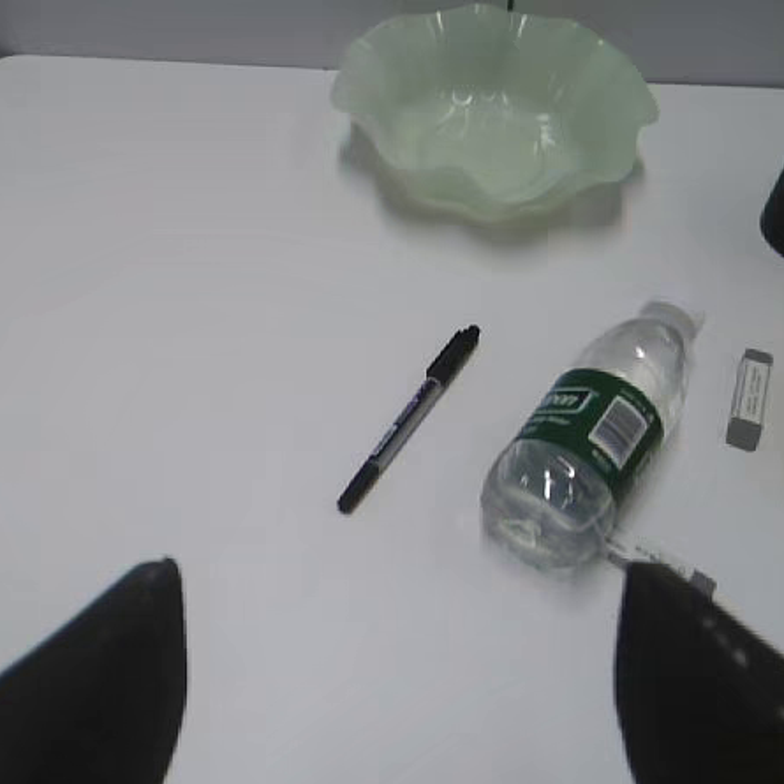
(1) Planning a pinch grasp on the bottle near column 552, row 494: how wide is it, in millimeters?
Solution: About 54 millimeters.
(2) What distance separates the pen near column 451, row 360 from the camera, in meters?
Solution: About 0.475 meters.
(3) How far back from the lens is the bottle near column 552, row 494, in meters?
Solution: About 0.376 meters.
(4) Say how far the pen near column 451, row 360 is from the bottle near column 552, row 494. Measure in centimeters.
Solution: About 12.1 centimeters.
